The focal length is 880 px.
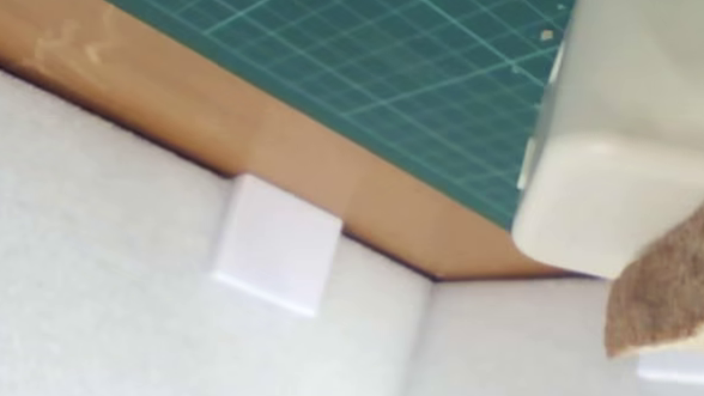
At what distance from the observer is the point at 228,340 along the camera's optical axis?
522 millimetres

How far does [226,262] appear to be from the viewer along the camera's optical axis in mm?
521

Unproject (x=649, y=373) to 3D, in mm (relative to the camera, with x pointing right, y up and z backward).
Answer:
(159, -94, -474)

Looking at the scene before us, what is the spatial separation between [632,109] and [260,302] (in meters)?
0.338

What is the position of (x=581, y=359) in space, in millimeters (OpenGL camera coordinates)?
(133, -93, -511)

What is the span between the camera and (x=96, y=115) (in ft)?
1.616

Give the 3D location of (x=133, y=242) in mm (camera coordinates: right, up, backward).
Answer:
(-122, -25, -494)

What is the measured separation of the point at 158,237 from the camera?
0.503 m

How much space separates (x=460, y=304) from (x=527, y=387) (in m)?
0.082

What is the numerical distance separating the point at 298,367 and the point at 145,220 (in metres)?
0.134

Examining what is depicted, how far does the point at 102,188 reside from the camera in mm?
486

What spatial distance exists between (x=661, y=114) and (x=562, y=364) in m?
0.309

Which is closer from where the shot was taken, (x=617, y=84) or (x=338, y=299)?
(x=617, y=84)

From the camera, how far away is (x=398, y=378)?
59.4 centimetres

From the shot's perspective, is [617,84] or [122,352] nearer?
[617,84]

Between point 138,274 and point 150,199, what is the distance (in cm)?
4.3

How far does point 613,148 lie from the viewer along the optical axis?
0.238m

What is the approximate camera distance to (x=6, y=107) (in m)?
0.460

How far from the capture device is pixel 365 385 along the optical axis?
579mm

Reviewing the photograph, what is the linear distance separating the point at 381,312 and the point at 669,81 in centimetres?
37.3
